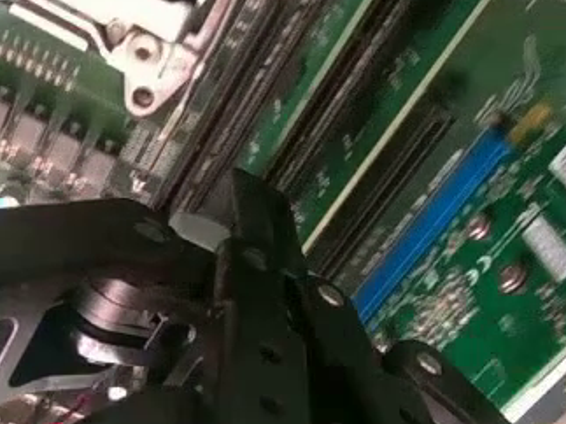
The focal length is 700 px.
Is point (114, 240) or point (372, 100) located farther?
point (372, 100)

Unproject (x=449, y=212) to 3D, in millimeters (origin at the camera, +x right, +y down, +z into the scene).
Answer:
(44, 0, 192)

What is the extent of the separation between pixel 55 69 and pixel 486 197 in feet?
0.377

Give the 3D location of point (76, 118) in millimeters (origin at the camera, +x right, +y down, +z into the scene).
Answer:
(-55, -25, 182)

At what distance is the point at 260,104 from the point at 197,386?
10.3cm

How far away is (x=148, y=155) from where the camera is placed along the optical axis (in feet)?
0.618

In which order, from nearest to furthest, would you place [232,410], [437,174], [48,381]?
1. [232,410]
2. [48,381]
3. [437,174]

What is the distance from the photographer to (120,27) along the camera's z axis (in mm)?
169

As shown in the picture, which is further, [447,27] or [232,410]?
[447,27]

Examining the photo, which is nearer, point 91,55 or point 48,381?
point 48,381

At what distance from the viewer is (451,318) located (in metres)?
0.171

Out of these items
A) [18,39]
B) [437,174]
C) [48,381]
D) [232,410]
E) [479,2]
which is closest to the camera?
[232,410]

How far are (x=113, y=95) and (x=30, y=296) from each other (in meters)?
0.096

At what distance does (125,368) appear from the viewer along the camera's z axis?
11.3 cm

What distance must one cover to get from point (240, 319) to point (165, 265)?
2.4 centimetres

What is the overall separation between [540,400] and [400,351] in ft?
0.121

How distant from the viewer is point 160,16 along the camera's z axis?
0.166 metres

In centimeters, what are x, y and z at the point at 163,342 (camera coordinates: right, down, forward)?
(-2.0, 2.2, 11.5)

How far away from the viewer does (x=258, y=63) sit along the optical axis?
177 millimetres

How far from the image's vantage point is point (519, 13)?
17.8 centimetres

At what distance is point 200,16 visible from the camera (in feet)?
0.556

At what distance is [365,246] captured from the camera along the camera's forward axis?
20.6 cm
